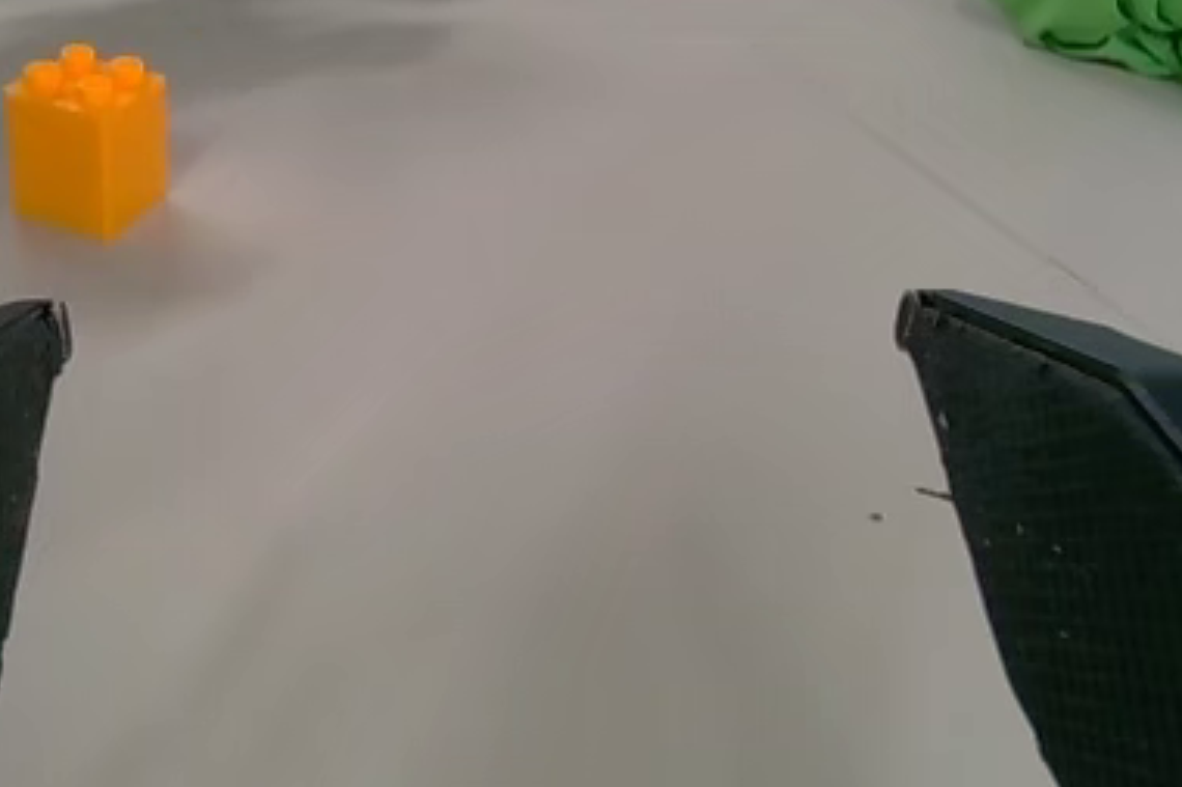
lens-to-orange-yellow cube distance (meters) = 0.326
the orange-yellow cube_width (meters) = 0.044
